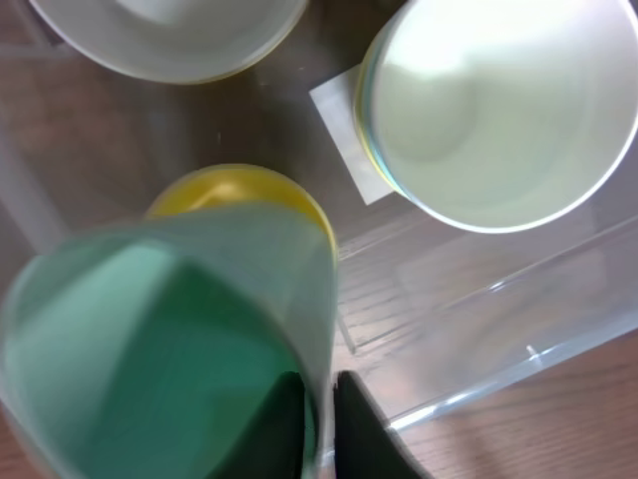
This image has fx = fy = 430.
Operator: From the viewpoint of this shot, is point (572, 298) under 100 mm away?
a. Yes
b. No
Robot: b
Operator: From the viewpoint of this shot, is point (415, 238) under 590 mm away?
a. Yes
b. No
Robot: a
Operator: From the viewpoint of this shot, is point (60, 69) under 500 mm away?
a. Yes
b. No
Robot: a
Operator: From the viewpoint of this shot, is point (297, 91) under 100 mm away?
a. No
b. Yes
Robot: a
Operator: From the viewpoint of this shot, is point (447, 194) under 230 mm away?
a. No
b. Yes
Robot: b
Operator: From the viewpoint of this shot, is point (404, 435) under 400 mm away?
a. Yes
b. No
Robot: a
